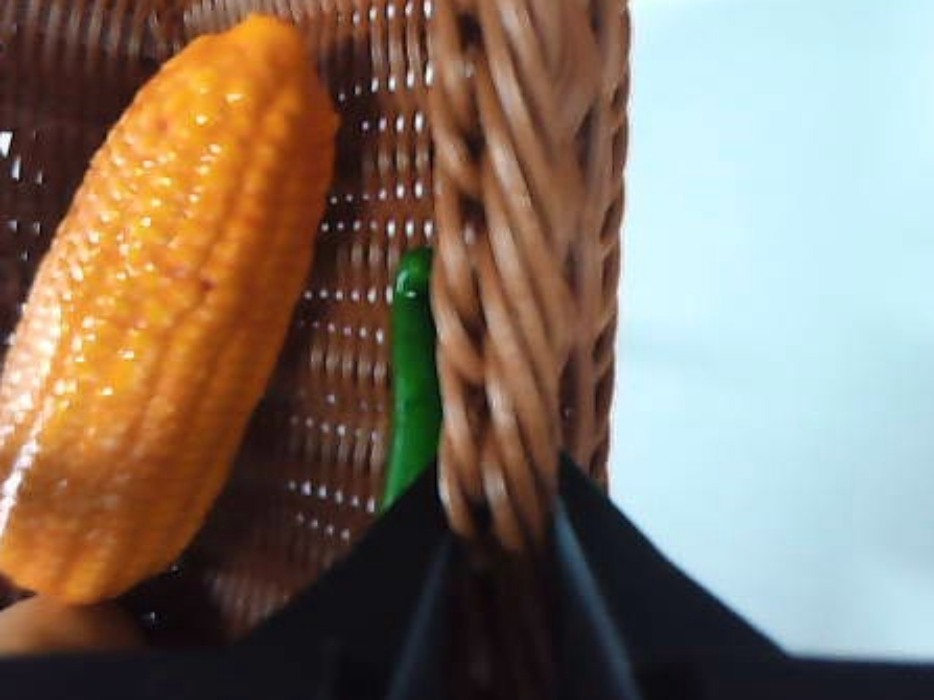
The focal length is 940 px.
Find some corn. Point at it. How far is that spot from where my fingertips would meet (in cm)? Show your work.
Where the fingertips would meet: at (509, 517), depth ~ 12.3 cm
Corn: at (172, 274), depth ~ 18.1 cm
Forward = object depth - fingertip depth = 18.1 - 12.3 = 5.8 cm
Right of the fingertips ~ -6.4 cm
Down from the fingertips ~ -3.3 cm
Straight-line distance = sqrt(forward**2 + right**2 + down**2) = sqrt(5.8**2 + (-6.4)**2 + (-3.3)**2) = 9.2 cm
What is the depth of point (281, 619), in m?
0.085
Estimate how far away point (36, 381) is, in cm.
18.4
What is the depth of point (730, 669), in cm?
6.0
